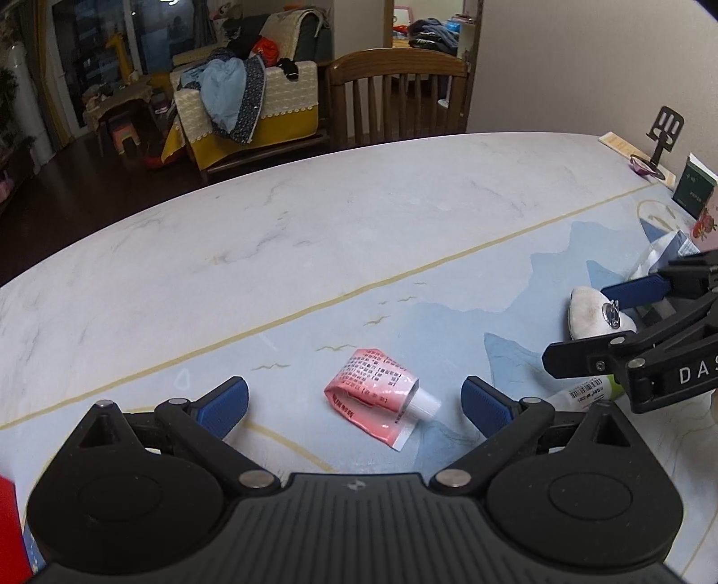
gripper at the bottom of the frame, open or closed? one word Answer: Open
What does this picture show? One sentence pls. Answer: It shows a rolled-up pink tube on a light table between the open jaws of a black gripper, with a second gripper at the right and a room in the background.
Assess if point (619,237) is at a larger distance from the camera than the white cap at (424,404). Yes or no? Answer: Yes
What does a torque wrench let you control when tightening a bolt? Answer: The tightening torque applied
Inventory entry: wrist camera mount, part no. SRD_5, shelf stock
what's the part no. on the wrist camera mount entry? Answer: The part number is SRD_5.
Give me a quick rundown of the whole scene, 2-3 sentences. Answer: A black gripper with blue pads is over a pale marble-look table, with a curled pink tube between its jaws. Another black gripper reaches in from the right, near some small items on the table. Behind the table there's a wooden chair and another seat with clothes piled on it.
Depth to point (460,451), please. Use millimetres. Answer: The distance from the camera to point (460,451) is 147 mm.
